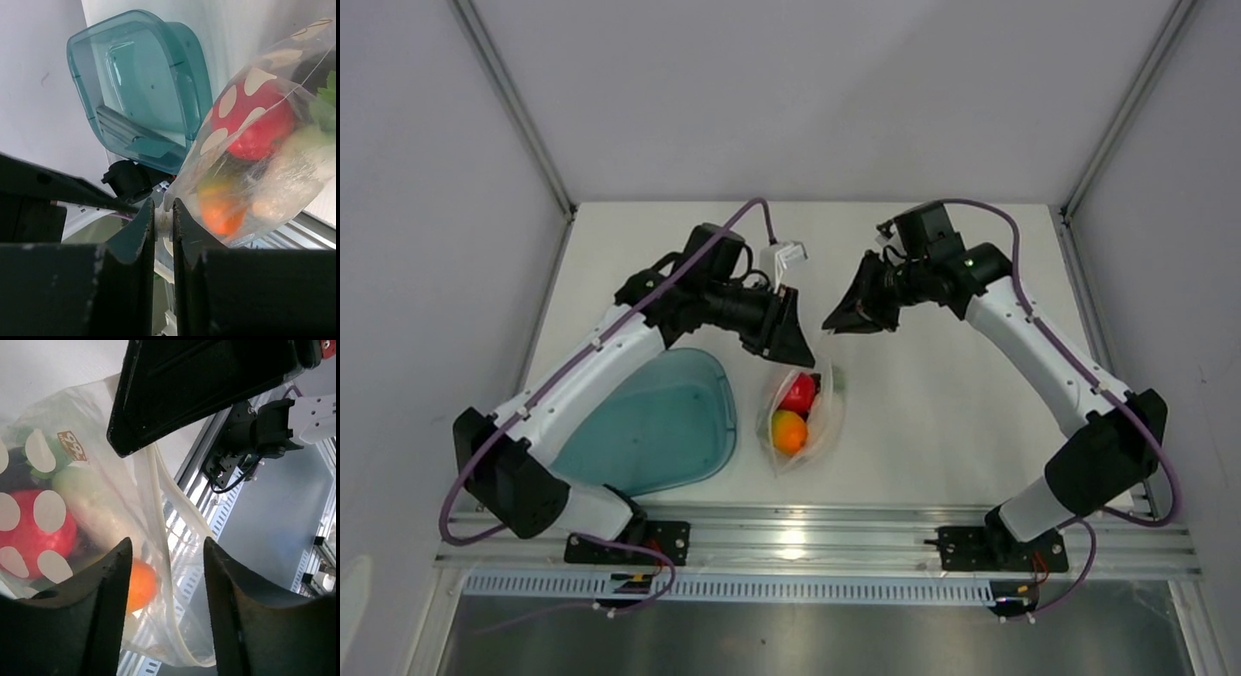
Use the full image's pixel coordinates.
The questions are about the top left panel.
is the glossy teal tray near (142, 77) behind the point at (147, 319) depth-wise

Yes

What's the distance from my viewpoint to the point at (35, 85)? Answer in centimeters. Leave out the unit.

67

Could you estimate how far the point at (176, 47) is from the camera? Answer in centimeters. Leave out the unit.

33

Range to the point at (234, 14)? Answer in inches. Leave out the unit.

13

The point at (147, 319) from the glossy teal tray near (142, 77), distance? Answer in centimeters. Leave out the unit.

51

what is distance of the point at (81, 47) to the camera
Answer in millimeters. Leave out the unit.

556

